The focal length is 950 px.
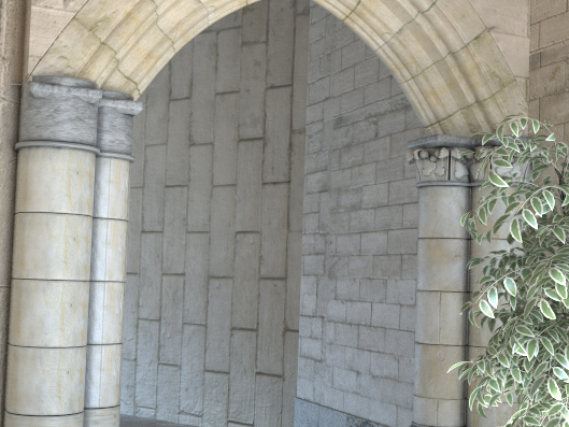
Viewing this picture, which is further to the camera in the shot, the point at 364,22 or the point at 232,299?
the point at 232,299

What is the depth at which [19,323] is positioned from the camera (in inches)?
131

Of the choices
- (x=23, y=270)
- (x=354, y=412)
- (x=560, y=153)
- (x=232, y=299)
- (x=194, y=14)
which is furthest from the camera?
(x=232, y=299)

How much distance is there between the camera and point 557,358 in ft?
8.73

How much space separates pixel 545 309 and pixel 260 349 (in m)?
4.13

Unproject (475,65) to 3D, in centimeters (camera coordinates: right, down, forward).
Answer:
(82, -64, 408)

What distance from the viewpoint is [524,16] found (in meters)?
4.19

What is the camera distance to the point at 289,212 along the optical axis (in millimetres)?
6562

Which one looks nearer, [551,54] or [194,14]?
[194,14]

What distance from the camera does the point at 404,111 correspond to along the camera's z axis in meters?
5.23

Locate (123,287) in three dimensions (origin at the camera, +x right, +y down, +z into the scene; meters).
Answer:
(-0.61, 0.28, 3.62)

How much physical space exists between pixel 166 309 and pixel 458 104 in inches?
146

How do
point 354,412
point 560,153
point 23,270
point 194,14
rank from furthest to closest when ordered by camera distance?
point 354,412
point 194,14
point 23,270
point 560,153

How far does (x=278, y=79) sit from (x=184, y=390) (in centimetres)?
239

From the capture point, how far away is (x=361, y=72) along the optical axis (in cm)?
576

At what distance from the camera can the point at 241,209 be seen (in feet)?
22.5

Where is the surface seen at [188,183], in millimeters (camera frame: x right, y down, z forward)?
(-719, -226, 7219)

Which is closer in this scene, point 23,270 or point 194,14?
point 23,270

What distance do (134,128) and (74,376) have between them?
4.50 meters

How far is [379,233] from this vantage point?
17.8ft

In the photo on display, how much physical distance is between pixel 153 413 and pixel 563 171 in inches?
194

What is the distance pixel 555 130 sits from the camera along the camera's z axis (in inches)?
157

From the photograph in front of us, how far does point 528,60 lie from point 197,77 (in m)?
3.53
